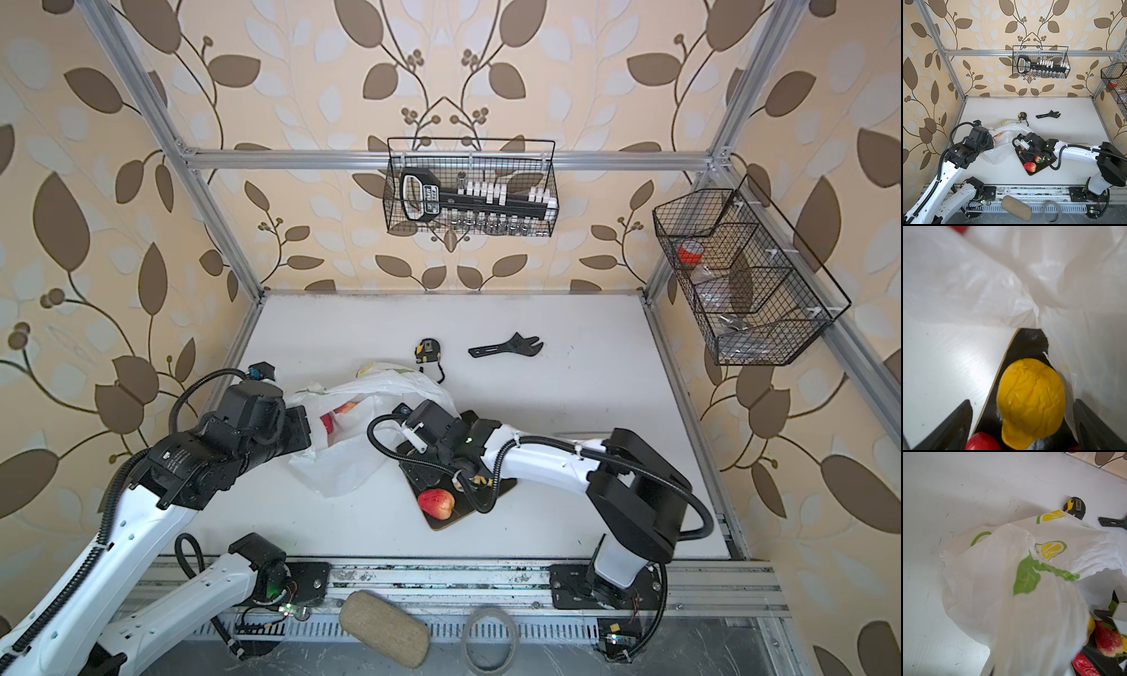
Say how far the tool tip is from the yellow fruit seen at (x=1031, y=396). Use cm. Roughly is fine.
1 cm

